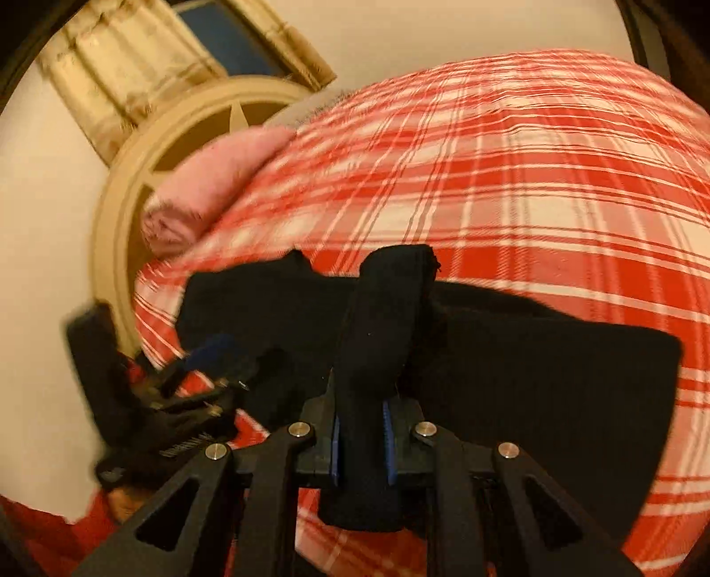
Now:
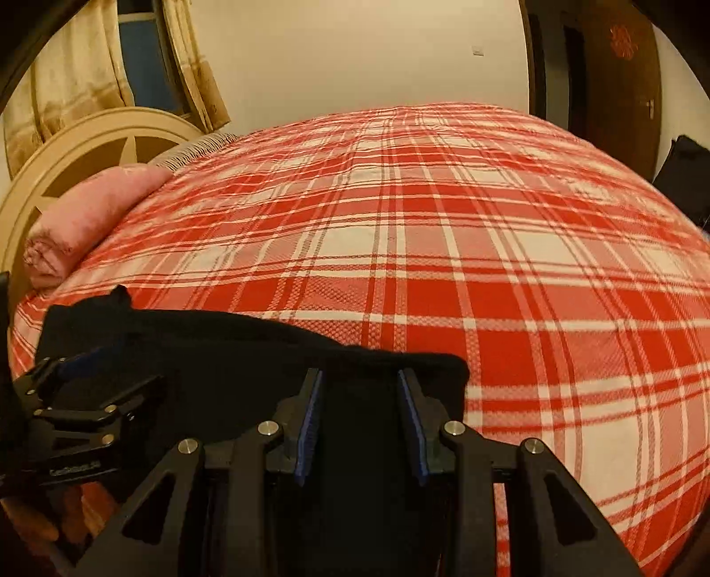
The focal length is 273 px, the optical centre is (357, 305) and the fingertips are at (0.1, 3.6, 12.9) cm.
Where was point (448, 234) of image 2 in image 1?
[633, 214]
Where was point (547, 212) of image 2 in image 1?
[697, 201]
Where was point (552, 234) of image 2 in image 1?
[704, 226]
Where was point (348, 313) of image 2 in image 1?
[576, 289]
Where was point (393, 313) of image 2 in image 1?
[613, 292]
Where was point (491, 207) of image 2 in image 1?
[658, 189]
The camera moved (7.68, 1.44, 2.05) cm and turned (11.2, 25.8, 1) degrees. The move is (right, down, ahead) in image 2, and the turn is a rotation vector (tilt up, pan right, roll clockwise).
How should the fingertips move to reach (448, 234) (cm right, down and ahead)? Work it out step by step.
In image 1: (633, 214)
Lens distortion: too large to triangulate
Depth by eye ≈ 20.8 cm
Right of the camera ≈ 7.4 cm
Down from the camera ≈ -5.7 cm
Offset = (right, down, depth) - fingertips = (7.4, -5.7, 20.8) - (0.1, 3.6, 12.9) = (7.3, -9.3, 7.9) cm
Between the fingers? no
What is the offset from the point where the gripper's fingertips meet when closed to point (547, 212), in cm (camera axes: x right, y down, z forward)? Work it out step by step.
In image 1: (697, 201)
Lens distortion: too large to triangulate
Depth by eye ≈ 22.1 cm
Right of the camera ≈ 19.8 cm
Down from the camera ≈ -9.6 cm
Offset = (right, down, depth) - fingertips = (19.8, -9.6, 22.1) - (0.1, 3.6, 12.9) = (19.7, -13.2, 9.2) cm
Between the fingers? no
